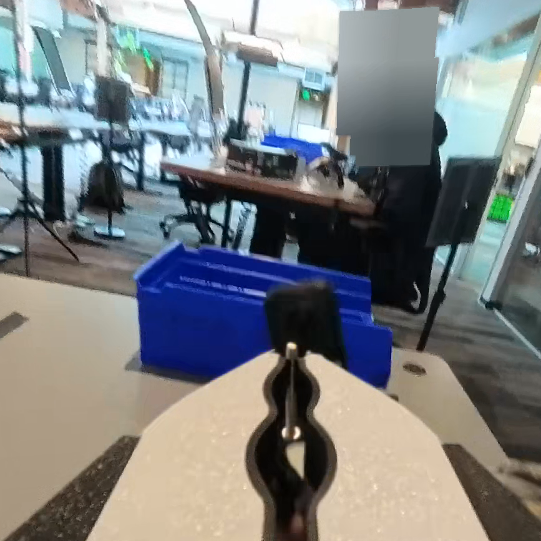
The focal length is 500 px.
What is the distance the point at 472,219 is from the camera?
1889 mm

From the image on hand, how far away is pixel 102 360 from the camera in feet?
1.871

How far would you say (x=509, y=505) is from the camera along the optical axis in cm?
7.3

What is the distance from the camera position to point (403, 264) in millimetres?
2164

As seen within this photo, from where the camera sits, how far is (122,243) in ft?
13.416

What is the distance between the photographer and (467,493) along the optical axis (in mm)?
76

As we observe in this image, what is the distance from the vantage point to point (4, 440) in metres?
0.401
